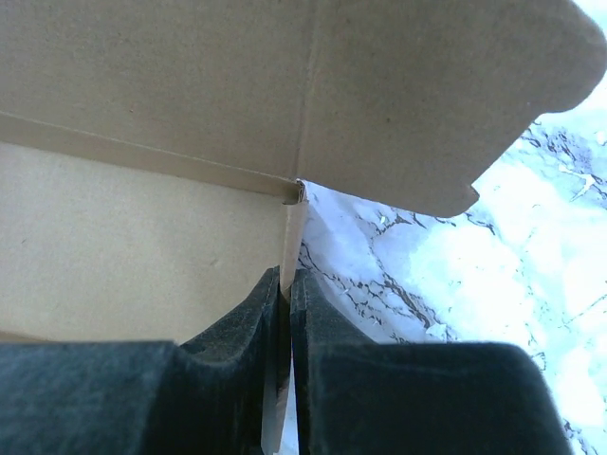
By how much, and which way, is the plain brown cardboard box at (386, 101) off to the side of the gripper? 3.1 centimeters to the right or so.
What forward advance puts the fingertips level with the plain brown cardboard box? Estimated 1.7 centimeters.
